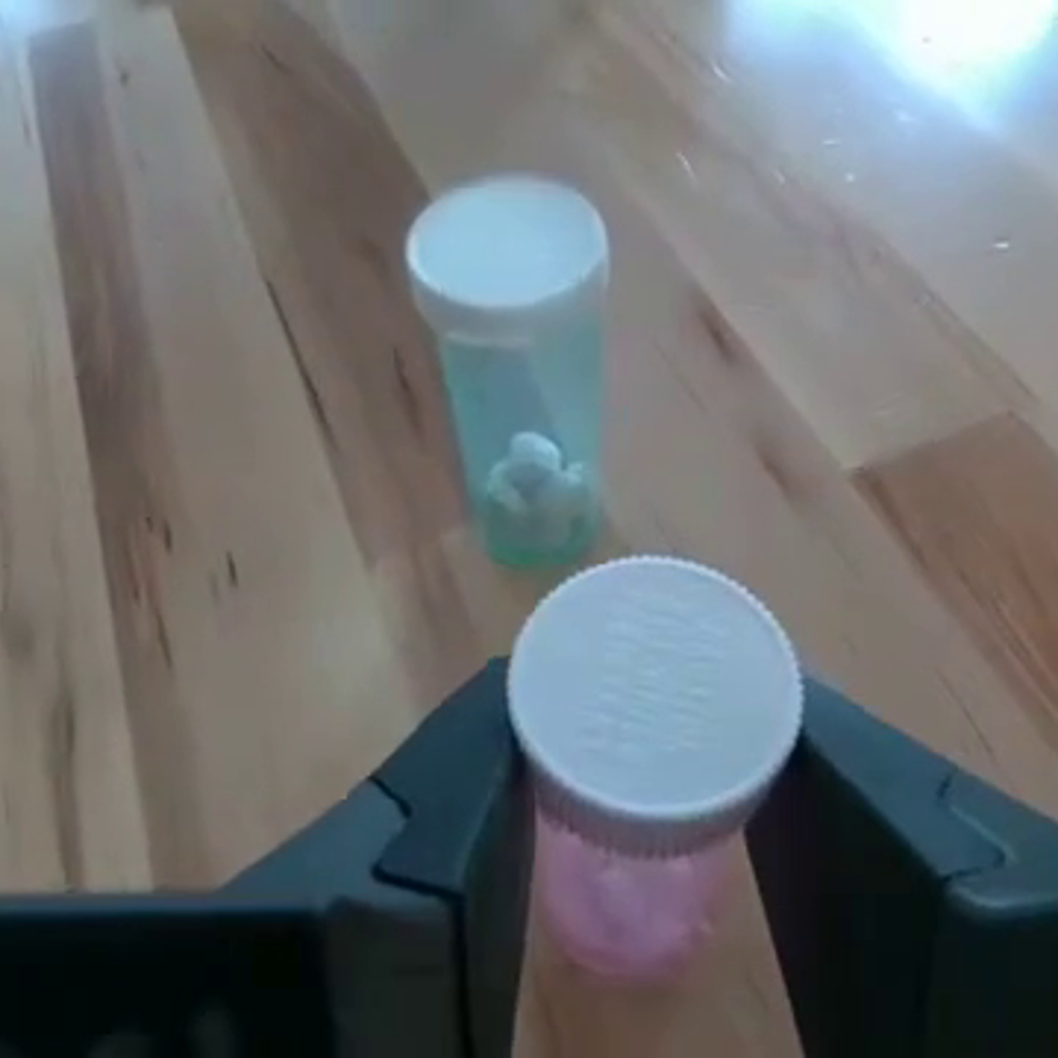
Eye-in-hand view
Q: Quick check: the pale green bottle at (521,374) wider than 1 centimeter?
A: Yes
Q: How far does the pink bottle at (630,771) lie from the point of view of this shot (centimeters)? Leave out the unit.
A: 7.8
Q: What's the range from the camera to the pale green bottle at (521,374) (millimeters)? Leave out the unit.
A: 128
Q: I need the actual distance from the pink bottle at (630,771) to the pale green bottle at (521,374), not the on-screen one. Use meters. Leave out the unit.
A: 0.065
